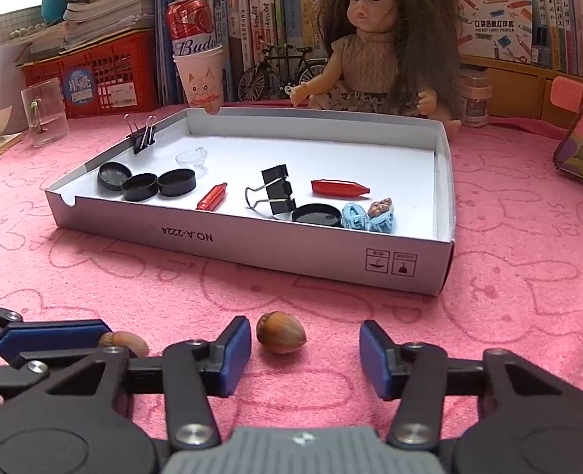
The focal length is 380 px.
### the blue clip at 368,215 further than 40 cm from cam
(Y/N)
N

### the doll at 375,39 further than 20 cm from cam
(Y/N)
Y

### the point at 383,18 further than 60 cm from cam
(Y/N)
N

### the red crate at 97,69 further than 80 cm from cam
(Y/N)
N

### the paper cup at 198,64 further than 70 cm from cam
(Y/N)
N

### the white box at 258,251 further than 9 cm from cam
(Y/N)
Y

